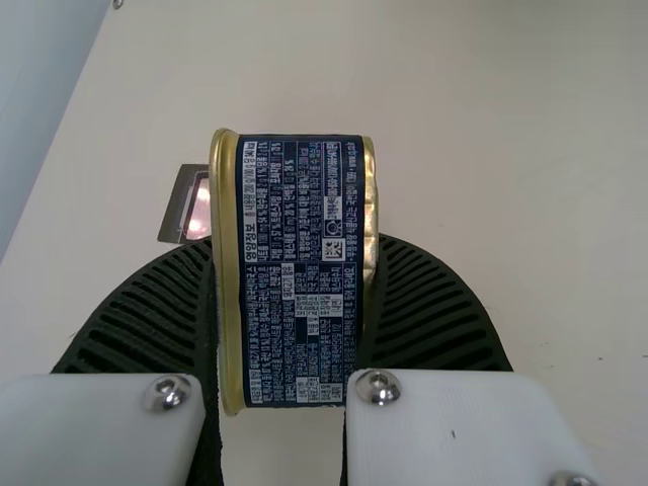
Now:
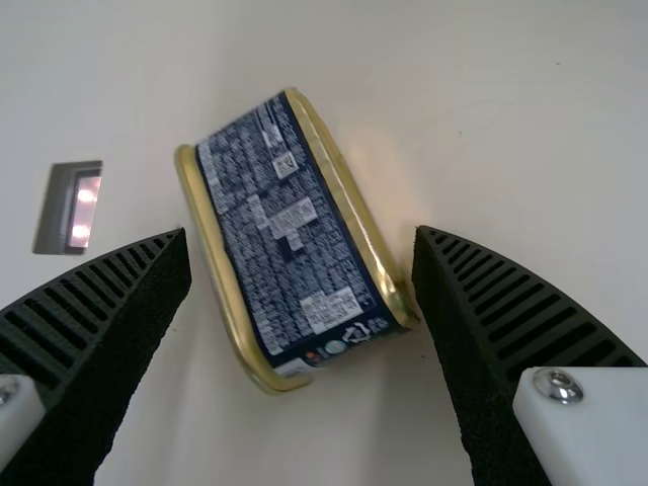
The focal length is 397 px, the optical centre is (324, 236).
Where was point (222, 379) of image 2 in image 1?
hidden
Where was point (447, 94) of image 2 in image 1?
[562, 145]
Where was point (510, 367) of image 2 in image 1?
on the gripper
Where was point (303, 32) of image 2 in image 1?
[425, 80]
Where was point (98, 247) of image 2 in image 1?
hidden
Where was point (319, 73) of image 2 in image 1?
[440, 116]
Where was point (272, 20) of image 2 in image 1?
[397, 67]
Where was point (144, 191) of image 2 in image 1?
hidden
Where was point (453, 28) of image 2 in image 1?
[569, 87]
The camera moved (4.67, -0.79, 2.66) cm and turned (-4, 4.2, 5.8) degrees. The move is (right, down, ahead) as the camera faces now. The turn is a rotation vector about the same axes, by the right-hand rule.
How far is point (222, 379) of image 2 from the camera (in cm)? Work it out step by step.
Same point in image 1: hidden, so can't triangulate
Estimated depth ~ 19.2 cm
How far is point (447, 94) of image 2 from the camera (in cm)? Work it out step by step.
Same point in image 1: (562, 145)
Lens distortion: small
Corrected for the turn = (562, 145) rotated by (4, -4.2, -5.8) degrees = (517, 98)
Shift in x = 517 - 447 = 70 px
Pixels from centre = 517 - 324 = 193 px
Depth = (focal length * move right - pixels from centre * move ahead) / shift = (397 * 4.67 - 193 * 2.66) / 70 = (1853.99 - 513.38) / 70 = 1340.61 / 70 = 19.2 cm
